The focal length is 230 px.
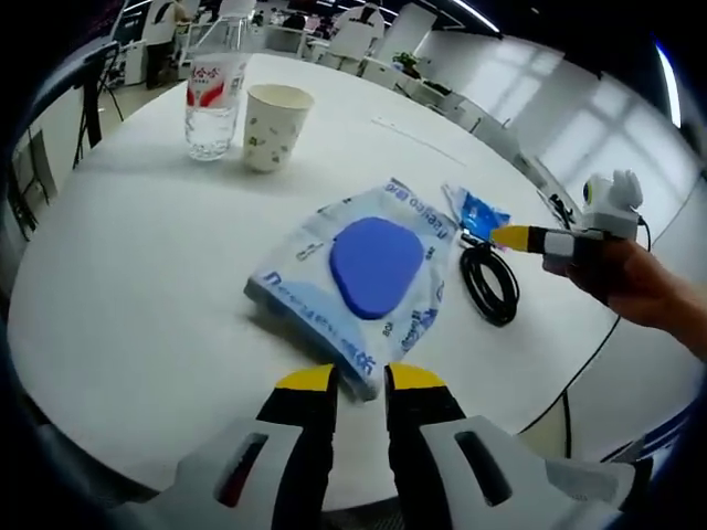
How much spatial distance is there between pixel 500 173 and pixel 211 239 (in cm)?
92.6

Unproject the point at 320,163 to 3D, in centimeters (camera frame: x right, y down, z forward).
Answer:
(-4.9, -12.2, 26.4)

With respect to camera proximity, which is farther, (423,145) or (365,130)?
(423,145)

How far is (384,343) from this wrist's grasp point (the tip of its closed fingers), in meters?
0.04

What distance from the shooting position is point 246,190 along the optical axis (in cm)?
19.5

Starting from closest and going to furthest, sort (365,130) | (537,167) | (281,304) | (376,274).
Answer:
(281,304)
(376,274)
(365,130)
(537,167)

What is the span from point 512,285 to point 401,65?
361.5cm

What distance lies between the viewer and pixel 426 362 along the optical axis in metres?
0.17

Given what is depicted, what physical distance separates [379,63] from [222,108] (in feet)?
10.11

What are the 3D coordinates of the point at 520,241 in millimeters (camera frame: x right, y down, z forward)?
(171, -24, 207)

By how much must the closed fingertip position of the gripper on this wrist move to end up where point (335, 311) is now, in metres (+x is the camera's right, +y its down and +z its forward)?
(-0.015, -0.017, 0.036)

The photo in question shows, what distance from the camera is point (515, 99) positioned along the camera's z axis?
7.130ft

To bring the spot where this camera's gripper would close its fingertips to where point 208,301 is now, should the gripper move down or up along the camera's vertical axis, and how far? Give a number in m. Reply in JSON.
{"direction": "up", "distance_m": 0.025}

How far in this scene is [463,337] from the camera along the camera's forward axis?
0.673ft

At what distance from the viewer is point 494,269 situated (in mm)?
295

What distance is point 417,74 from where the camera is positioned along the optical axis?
2.49 metres

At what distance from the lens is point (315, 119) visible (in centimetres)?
33.5

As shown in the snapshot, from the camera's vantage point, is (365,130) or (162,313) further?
(365,130)

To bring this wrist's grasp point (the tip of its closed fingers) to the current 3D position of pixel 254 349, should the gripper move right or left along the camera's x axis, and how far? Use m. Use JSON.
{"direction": "left", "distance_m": 0.064}

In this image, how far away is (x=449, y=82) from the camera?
131.44 inches

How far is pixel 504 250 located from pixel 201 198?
0.44 meters

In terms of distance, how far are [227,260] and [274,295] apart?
0.208ft

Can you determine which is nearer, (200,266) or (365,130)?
(200,266)

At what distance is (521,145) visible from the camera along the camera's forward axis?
2174mm

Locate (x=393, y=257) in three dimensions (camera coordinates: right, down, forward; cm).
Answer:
(2.9, -0.5, 20.9)

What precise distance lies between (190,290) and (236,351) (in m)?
0.05

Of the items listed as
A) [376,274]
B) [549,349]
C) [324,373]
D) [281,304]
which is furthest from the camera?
[549,349]
